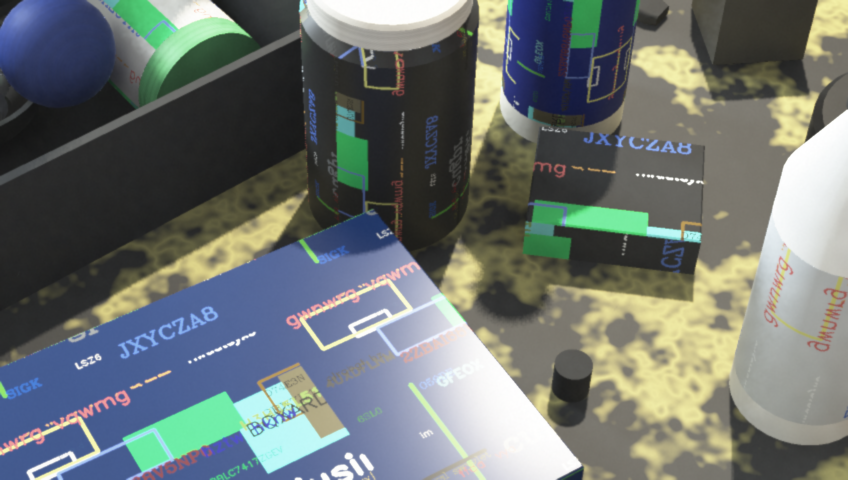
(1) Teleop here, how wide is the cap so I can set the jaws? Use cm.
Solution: 1.6
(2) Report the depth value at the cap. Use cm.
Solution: 71.1
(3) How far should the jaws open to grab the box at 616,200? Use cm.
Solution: 8.3
